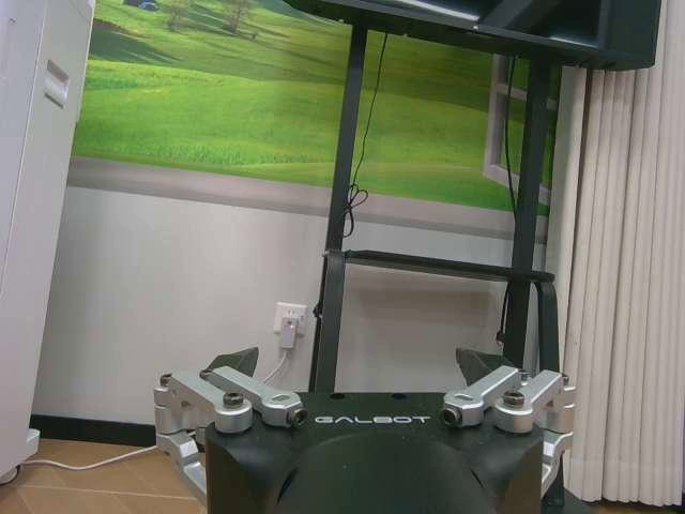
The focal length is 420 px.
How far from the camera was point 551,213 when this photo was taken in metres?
1.19

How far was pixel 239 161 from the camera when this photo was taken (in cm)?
118.9

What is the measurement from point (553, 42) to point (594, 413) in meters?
0.95

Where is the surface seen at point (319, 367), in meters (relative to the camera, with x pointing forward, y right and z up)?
(0.892, -0.037, -0.230)

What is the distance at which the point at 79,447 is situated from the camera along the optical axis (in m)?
1.09

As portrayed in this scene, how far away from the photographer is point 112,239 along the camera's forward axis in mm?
1158

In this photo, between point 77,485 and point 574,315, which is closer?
point 77,485

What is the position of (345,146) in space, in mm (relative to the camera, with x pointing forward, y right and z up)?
(1075, 22, 291)

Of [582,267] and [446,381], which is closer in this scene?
[582,267]

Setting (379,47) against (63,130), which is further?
(379,47)

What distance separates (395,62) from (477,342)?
0.86 metres

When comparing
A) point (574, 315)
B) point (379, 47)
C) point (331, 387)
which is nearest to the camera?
point (331, 387)

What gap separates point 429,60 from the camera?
1.24 m

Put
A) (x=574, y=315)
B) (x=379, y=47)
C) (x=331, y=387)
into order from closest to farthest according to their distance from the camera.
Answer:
1. (x=331, y=387)
2. (x=574, y=315)
3. (x=379, y=47)

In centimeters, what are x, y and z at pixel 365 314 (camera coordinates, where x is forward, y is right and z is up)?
(120.3, 8.2, -15.7)

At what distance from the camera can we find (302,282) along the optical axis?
119.3cm

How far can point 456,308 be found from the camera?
1.23 meters

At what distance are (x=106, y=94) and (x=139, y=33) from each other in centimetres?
19.9

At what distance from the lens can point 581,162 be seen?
1139 millimetres

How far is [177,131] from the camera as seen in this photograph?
1.18m

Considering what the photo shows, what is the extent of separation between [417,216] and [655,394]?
78.6cm

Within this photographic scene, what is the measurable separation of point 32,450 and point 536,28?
1538 mm

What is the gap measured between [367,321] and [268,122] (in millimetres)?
638
